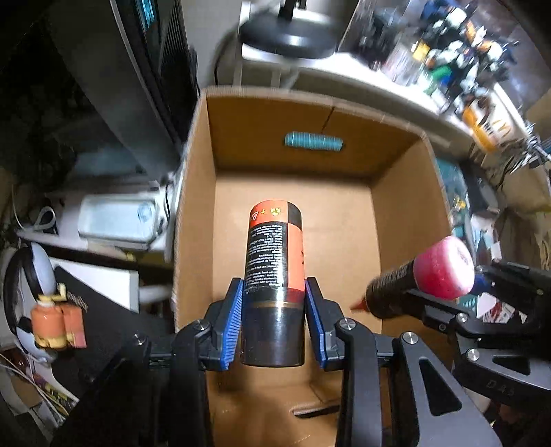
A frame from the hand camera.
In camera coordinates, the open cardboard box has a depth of 27.8 cm.
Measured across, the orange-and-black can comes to 3.1 cm.
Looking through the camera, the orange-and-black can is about 10.8 cm away.
